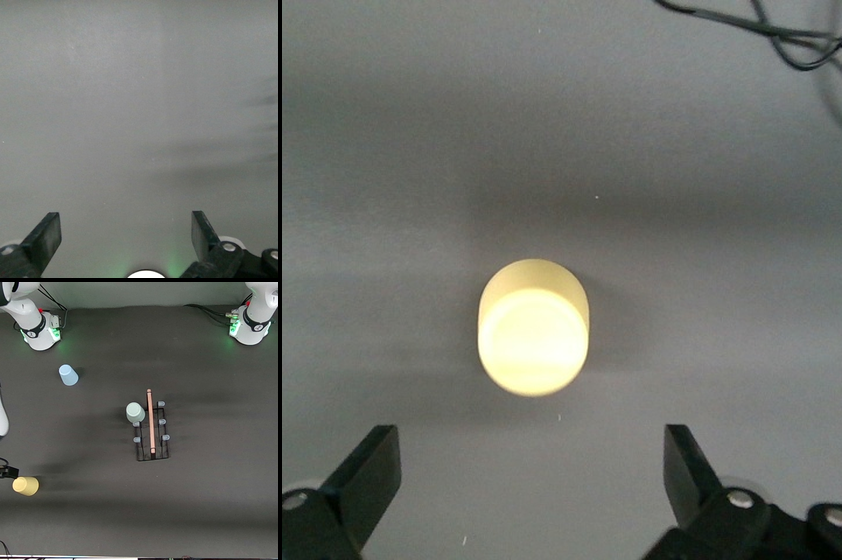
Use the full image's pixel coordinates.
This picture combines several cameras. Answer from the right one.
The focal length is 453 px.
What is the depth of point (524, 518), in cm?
33.4
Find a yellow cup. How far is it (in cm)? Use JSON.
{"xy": [532, 328], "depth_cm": 22.8}
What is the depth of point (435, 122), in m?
0.30
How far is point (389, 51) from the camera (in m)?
0.29
